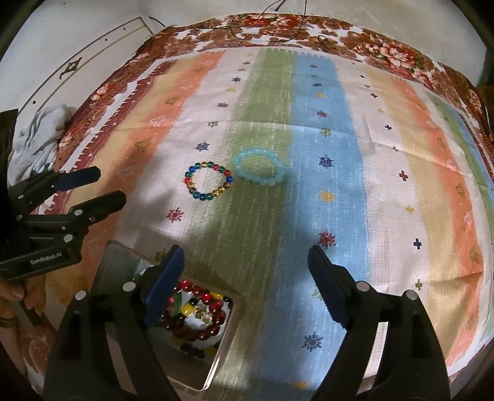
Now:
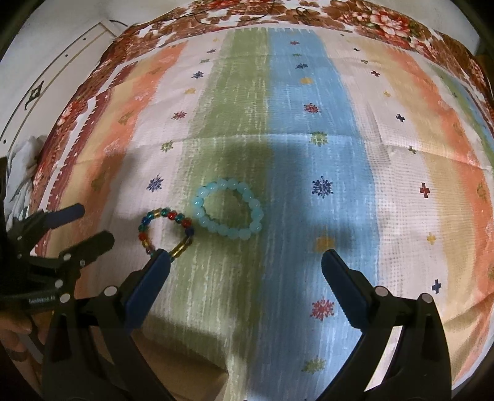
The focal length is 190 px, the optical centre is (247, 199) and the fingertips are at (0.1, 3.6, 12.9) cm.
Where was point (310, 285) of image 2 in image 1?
[317, 220]
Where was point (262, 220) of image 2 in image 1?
[284, 176]
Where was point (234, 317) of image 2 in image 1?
[257, 242]
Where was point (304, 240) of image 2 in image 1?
[313, 191]
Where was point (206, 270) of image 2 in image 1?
[239, 206]
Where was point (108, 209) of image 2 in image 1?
[154, 162]
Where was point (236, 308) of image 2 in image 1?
[260, 235]
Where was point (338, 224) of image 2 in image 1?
[337, 186]
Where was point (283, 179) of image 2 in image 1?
[299, 153]
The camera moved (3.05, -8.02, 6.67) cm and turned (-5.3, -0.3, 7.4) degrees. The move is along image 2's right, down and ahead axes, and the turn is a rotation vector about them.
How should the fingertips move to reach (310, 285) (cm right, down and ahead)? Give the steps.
Same point in image 1: (317, 220)
Lens distortion: too large to triangulate
Estimated depth ≈ 14.8 cm
Right of the camera ≈ 5.5 cm
Down from the camera ≈ 7.6 cm
From the fingertips = (right, down, depth) - fingertips = (5.5, 7.6, 14.8) - (0.1, 3.6, 12.9) = (5.4, 4.0, 1.9) cm
Between the fingers? no
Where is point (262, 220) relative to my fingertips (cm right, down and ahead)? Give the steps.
Same point in image 1: (284, 176)
Lens distortion: small
With the camera's turn undone = (284, 176) rotated by (5.3, 0.3, -7.4) degrees = (281, 153)
Disparity in y = 153 - 220 = -67 px
Pixels from centre = 153 - 199 = -46 px
Depth = (focal length × move down - pixels from centre × move ahead) / disparity = (190 × (-8.02) - (-46) × 6.67) / (-67) = (-1523.8 - (-306.82)) / (-67) = -1216.98 / (-67) = 18.2 cm
Right of the camera = (x - centre x) × depth / focal length = (262 - 247) × 18.2 / 190 = 1.4 cm
Down from the camera = (y - centre y) × depth / focal length = (220 - 199) × 18.2 / 190 = 2.0 cm
From the fingertips = (right, down, depth) - fingertips = (1.4, 2.0, 18.2) - (0.1, 3.6, 12.9) = (1.3, -1.6, 5.3) cm
Between the fingers? no
